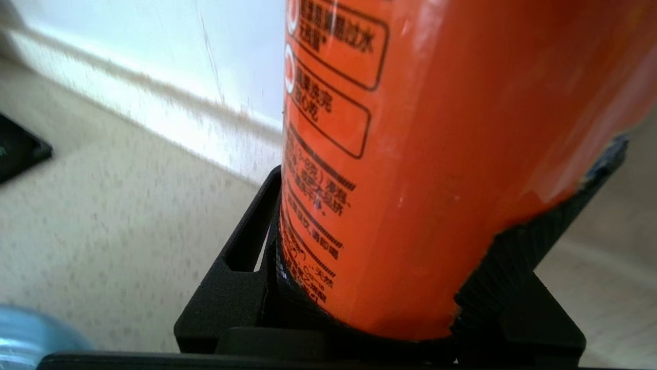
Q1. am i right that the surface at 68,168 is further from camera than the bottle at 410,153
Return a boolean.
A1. True

